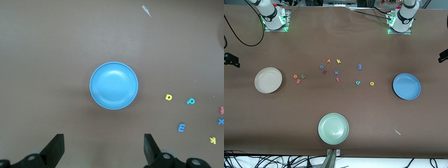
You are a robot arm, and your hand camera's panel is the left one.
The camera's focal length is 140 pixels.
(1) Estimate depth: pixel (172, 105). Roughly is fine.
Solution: It's 23 inches away.
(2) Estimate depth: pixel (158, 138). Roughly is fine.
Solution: It's 24 inches away.
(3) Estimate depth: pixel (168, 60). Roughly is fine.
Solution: It's 22 inches away.
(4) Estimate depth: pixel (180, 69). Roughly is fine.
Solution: It's 22 inches away.
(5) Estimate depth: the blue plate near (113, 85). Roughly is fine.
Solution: It's 22 inches away.
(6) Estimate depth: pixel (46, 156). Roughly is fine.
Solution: It's 4 inches away.
